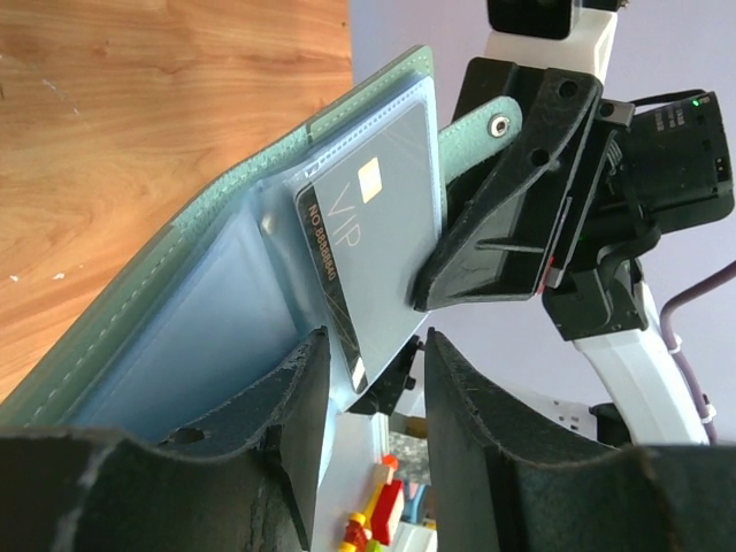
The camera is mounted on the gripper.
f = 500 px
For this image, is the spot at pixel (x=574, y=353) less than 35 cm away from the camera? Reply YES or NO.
NO.
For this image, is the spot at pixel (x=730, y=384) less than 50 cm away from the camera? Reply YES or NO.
NO.
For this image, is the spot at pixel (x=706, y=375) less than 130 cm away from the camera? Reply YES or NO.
YES.
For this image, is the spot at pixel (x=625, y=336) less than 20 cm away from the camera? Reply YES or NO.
NO.
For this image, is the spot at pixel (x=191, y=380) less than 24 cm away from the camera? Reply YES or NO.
YES.
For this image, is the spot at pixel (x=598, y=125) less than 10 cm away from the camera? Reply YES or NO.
NO.
